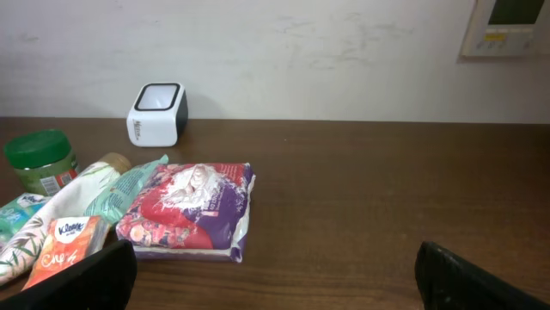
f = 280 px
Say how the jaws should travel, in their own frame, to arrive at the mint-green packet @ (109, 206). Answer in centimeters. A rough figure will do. 18 centimeters to the left, then 11 centimeters down, then 18 centimeters forward
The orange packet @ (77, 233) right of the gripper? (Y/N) N
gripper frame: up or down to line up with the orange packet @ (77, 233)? down
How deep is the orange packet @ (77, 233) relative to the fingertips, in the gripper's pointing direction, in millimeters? 140 millimeters
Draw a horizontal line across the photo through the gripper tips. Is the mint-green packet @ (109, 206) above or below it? above
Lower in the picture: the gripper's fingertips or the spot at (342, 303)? the spot at (342, 303)
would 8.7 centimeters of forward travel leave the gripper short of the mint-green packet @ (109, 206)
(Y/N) Y
